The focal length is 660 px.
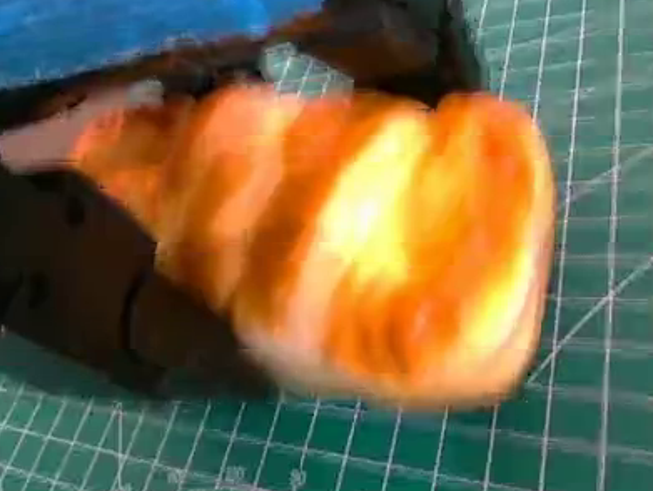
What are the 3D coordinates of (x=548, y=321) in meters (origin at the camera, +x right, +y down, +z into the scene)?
(0.045, 0.015, 0.135)

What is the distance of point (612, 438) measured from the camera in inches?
4.67

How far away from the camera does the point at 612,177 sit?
0.15m

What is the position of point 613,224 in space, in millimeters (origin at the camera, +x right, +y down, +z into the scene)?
(60, -5, 140)

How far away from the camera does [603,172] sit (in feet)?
0.49

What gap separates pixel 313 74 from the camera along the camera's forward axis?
0.713ft

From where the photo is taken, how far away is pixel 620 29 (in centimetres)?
16.9

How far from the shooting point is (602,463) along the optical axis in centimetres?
11.7

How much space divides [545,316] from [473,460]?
3.2 cm

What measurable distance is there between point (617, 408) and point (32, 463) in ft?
0.47

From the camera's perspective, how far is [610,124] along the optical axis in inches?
6.07

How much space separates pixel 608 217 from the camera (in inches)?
5.58

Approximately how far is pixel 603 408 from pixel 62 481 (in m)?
0.13

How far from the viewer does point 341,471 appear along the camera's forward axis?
137mm

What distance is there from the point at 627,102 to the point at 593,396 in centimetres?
7.3

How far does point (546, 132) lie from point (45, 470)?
15.3 cm

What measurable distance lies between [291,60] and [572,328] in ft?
0.46

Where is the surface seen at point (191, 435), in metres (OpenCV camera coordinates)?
(-0.032, 0.045, 0.157)
